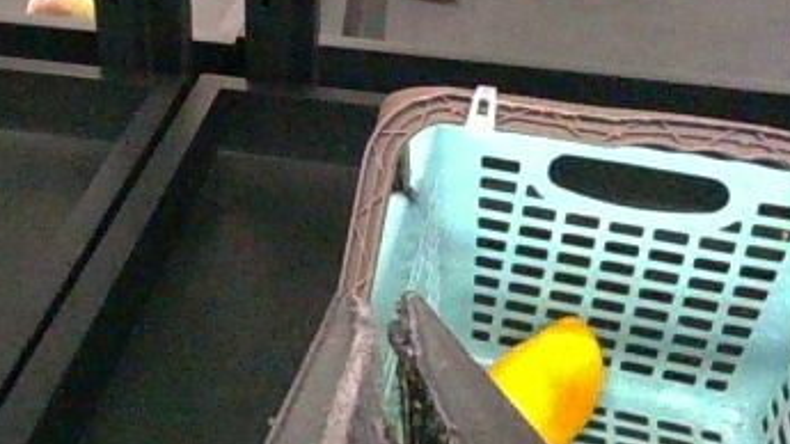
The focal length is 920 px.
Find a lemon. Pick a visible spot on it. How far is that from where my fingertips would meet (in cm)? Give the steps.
Where the fingertips would meet: at (370, 319), depth ≈ 10.2 cm
Lemon: at (553, 376), depth ≈ 54.7 cm
Forward = object depth − fingertip depth = 54.7 − 10.2 = 44.5 cm
Right of the fingertips ≈ 14.9 cm
Down from the fingertips ≈ 12.8 cm
Distance = √(forward² + right² + down²) = √(44.5² + 14.9² + 12.8²) = 48.6 cm
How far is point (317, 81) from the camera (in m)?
0.92
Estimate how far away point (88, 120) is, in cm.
89.2
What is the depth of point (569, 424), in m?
0.54
